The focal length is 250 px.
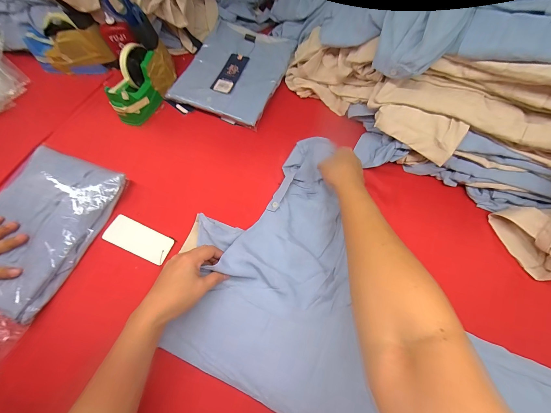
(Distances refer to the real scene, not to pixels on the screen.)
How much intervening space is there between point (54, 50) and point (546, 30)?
89.4 cm

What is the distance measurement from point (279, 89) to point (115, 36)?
0.367 metres

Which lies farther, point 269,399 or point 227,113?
point 227,113

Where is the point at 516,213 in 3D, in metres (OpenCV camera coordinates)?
(0.399, 0.012, 0.414)

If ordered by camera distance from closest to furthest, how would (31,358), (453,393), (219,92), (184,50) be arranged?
(453,393) → (31,358) → (219,92) → (184,50)

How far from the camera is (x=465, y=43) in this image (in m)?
0.343

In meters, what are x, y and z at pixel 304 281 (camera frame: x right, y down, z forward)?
(0.046, 0.117, 0.387)

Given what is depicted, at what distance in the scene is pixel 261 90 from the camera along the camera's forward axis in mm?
552

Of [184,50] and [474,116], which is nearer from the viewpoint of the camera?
[474,116]

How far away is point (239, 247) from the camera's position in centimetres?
40.0

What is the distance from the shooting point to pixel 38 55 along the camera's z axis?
586mm

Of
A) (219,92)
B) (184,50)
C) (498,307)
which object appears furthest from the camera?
(184,50)

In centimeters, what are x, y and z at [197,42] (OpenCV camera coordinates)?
(-19.4, -40.5, 61.6)

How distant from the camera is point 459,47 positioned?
347 millimetres

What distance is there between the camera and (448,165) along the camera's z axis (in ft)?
1.468

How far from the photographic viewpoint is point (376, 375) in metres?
0.198

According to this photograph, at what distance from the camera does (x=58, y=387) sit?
392mm

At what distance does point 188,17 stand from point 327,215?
56.7cm

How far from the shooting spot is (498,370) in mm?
328

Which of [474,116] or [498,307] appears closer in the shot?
[474,116]

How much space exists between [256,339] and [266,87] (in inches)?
19.49

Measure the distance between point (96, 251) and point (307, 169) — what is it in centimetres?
40.3

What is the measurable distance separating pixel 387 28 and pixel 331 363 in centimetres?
50.0
